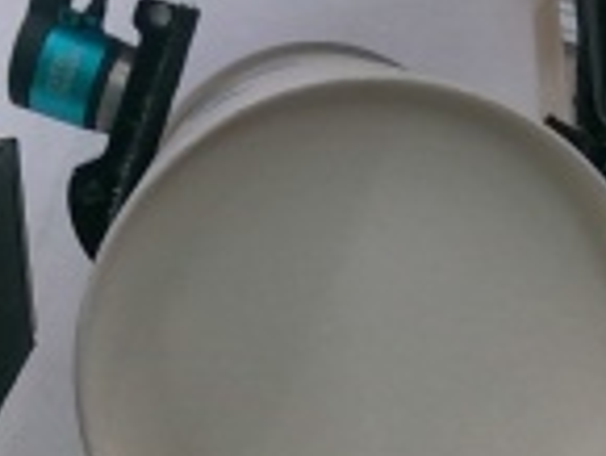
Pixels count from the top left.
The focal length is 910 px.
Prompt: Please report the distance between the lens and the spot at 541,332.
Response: 8.9 centimetres.

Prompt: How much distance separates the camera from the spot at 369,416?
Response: 8.9 centimetres.

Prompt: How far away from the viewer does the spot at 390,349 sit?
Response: 8.9 centimetres.

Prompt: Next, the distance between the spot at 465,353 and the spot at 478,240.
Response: 1.1 centimetres.

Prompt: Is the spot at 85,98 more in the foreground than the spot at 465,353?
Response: Nope.

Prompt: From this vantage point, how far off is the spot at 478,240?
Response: 8.8 centimetres.

